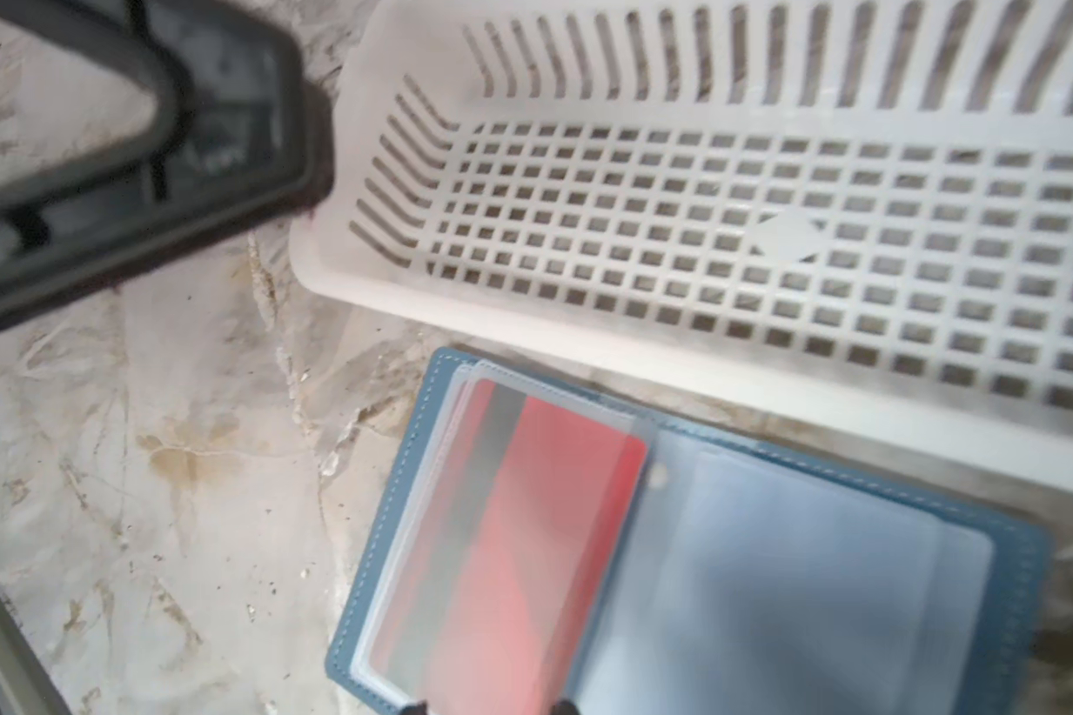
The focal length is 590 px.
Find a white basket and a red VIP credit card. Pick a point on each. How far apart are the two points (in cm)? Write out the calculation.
White basket: pixel (937, 74), depth ≈ 15.1 cm
Red VIP credit card: pixel (513, 545), depth ≈ 16.0 cm
Difference across the image ≈ 15.9 cm
Depth difference = 16.0 - 15.1 = 0.9 cm
Distance = √(difference across the image² + depth difference²) = √(15.9² + 0.9²) = 15.9 cm
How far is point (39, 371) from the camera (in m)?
0.298
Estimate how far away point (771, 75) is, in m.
0.170
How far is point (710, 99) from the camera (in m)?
0.177
